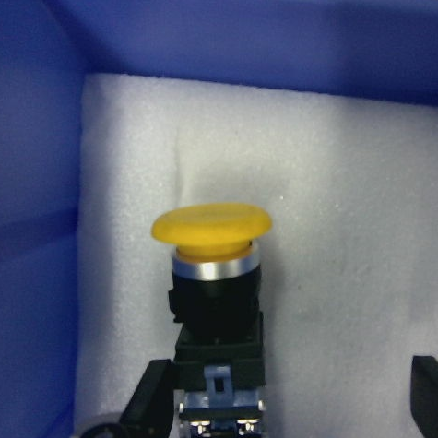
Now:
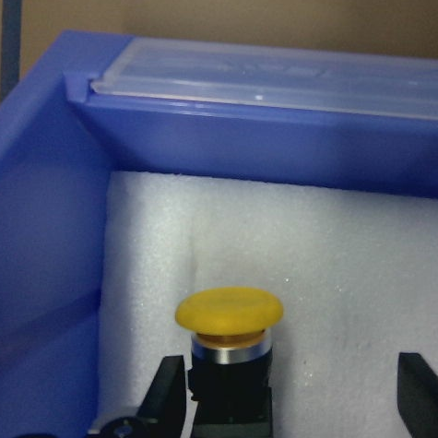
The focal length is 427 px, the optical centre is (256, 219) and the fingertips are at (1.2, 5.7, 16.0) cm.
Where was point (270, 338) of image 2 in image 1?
[258, 254]
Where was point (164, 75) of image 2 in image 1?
out of view
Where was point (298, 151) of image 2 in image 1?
[297, 45]
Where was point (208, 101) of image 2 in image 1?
out of view
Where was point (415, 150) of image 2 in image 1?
[431, 45]
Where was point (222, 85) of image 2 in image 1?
out of view
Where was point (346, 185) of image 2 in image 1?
[350, 92]
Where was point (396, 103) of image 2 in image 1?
out of view
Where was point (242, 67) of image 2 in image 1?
out of view
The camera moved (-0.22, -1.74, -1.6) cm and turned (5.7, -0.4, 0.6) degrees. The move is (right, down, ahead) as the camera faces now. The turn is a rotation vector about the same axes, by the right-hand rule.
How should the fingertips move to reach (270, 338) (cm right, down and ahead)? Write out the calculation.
Match in image 1: (258, 254)
Lens distortion: small
With the camera's turn undone = (258, 254) rotated by (-5.7, 0.4, -0.6) degrees = (262, 297)
Shift in y = 297 - 338 = -41 px
Pixels from centre = 297 - 219 = 78 px
Depth = (focal length · move down - pixels from centre · move ahead) / shift = (427 · (-1.74) - 78 · (-1.6)) / (-41) = (-742.98 - (-124.8)) / (-41) = -618.18 / (-41) = 15.1 cm
Right of the camera = (x - centre x) · depth / focal length = (270 - 256) · 15.1 / 427 = 0.5 cm
Down from the camera = (y - centre y) · depth / focal length = (338 - 219) · 15.1 / 427 = 4.2 cm
From the fingertips = (right, down, depth) - fingertips = (0.5, 4.2, 15.1) - (1.2, 5.7, 16.0) = (-0.7, -1.5, -0.9) cm
Would closing now pinch that exact spot? maybe
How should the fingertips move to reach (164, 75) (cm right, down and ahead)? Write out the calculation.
Match in image 1: out of view, so can't triangulate
Depth by eye ≈ 14.7 cm
Right of the camera = (x - centre x) · depth / focal length = (164 - 256) · 14.7 / 427 = -3.2 cm
Down from the camera = (y - centre y) · depth / focal length = (75 - 219) · 14.7 / 427 = -5.0 cm
From the fingertips = (right, down, depth) - fingertips = (-3.2, -5.0, 14.7) - (1.2, 5.7, 16.0) = (-4.4, -10.7, -1.3) cm
Would closing now pinch that exact spot? no
